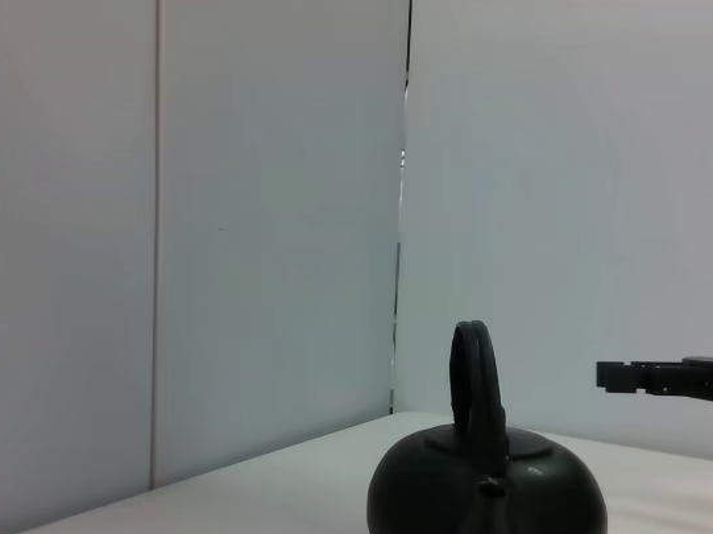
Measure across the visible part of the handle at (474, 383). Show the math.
Real size ≈ 7.9 cm
Edges: (466, 322), (486, 466)
Size in pixels = √((486 − 466)² + (466 − 322)²) = 145 px
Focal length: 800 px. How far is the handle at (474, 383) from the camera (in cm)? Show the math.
Depth = focal length × real size / size in pixels = 800 × 7.9 / 145 = 43.6 cm
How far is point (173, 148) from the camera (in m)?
0.625
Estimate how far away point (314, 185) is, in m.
0.782
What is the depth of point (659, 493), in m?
0.665
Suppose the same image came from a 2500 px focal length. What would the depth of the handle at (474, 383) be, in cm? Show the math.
Depth = focal length × real size / size in pixels = 2500 × 7.9 / 145 = 136.2 cm
